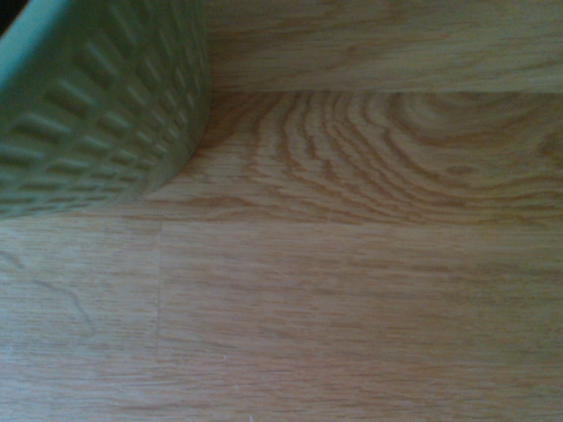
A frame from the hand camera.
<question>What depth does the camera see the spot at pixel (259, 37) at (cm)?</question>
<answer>20.4</answer>
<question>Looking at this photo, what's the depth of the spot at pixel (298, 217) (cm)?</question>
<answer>20.0</answer>
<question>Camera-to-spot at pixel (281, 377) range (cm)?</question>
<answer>19.7</answer>
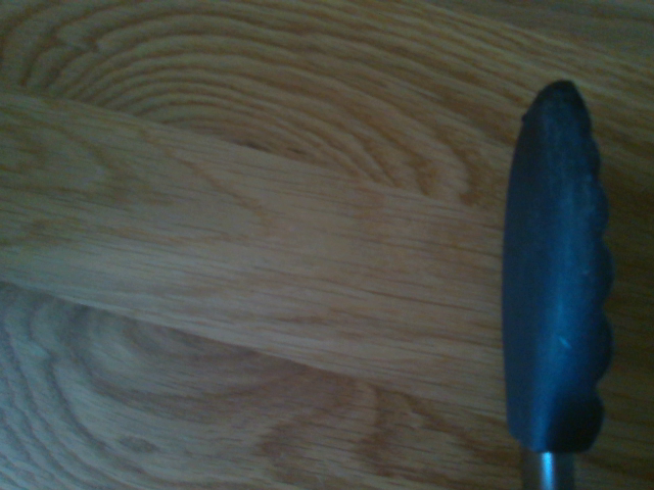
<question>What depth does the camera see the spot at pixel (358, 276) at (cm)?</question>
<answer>15.8</answer>
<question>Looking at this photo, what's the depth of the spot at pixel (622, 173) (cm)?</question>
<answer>16.1</answer>
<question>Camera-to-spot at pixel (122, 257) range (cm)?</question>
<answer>15.8</answer>
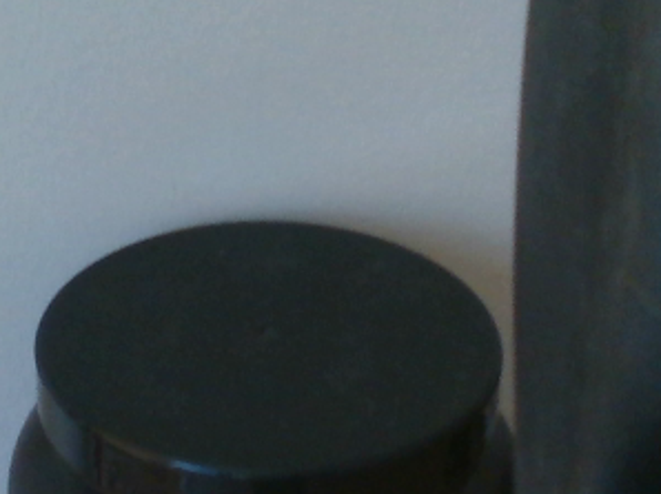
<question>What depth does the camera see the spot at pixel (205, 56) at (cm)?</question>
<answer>35.0</answer>
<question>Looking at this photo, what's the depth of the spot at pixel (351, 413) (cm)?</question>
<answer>29.8</answer>
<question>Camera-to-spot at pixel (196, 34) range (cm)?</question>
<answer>34.6</answer>
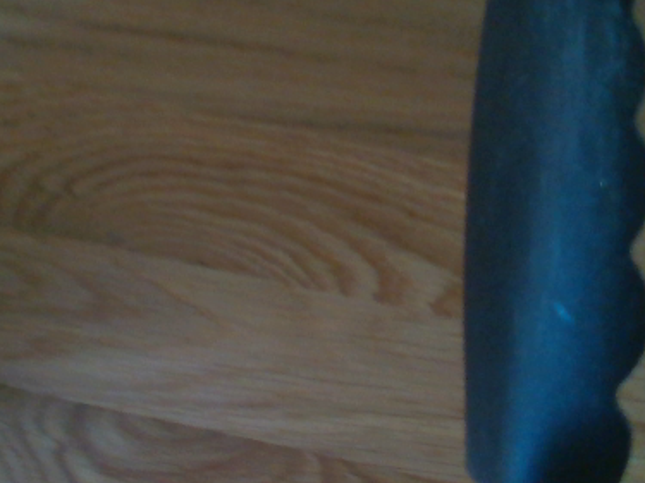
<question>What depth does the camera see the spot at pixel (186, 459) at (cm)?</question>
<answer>32.6</answer>
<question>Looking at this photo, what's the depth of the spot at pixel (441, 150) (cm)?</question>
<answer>34.5</answer>
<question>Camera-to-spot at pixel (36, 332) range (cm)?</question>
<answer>33.0</answer>
